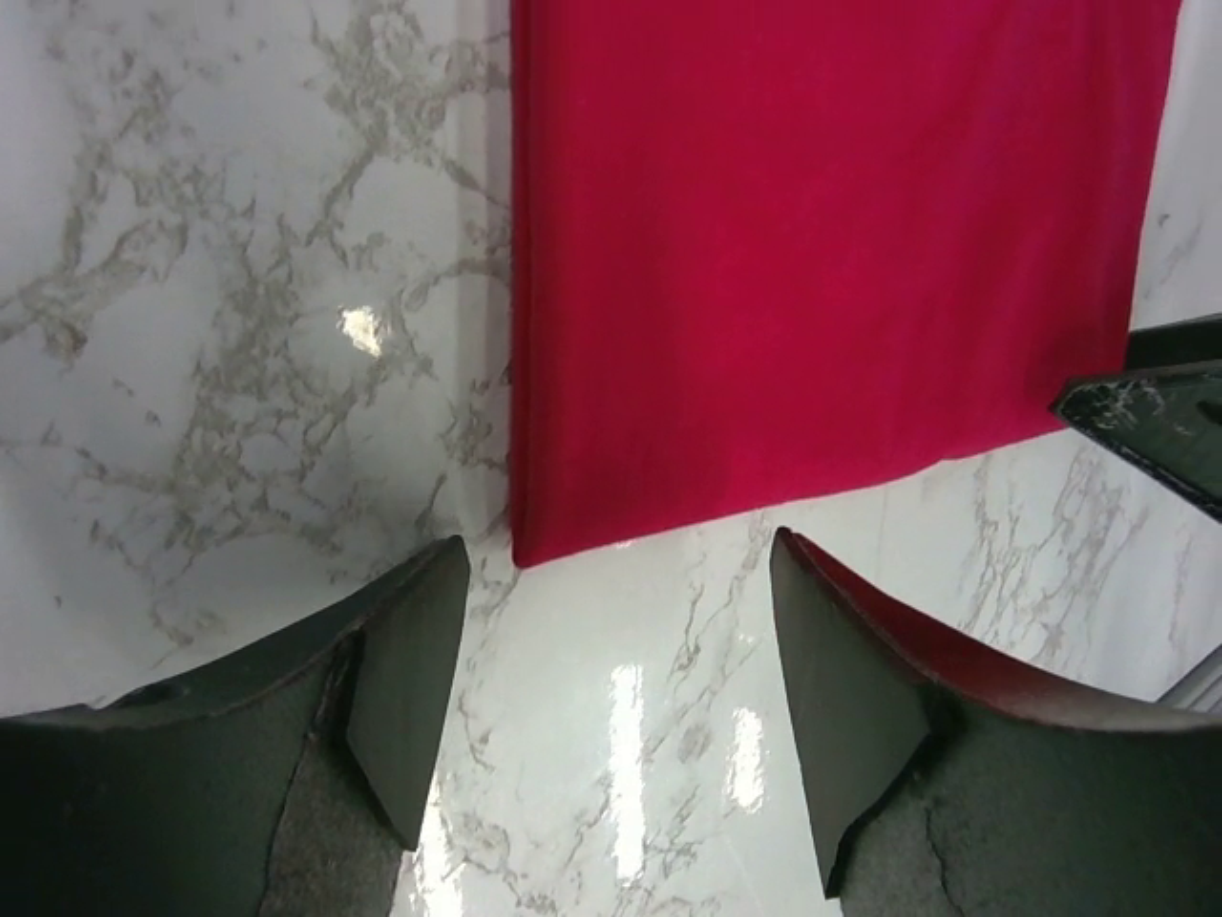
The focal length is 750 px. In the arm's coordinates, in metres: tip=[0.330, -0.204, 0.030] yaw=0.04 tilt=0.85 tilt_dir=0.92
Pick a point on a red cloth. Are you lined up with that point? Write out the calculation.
Red cloth: pixel (825, 234)
Where the gripper would land if lowered vertically: (579, 536)
Gap right in the image ≈ 0.073 m
Gap up in the image ≈ 0.062 m
Image right, in the arm's axes = (cos(yaw), sin(yaw)) = (cos(0.04), sin(0.04)) = (0.999, 0.040)
Image up, in the arm's axes = (-sin(yaw), cos(yaw)) = (-0.040, 0.999)
Move = gap right × image right + gap up × image up = 0.073 × (0.999, 0.040) + 0.062 × (-0.040, 0.999) = (0.070, 0.065) m
Target = tip + move = (0.330, -0.204) + (0.070, 0.065) = (0.400, -0.139) m
Distance to move = √(0.070² + 0.065²) = 0.096 m
Lined up (within 0.02 m)? 0.096 ≥ 0.02, so no
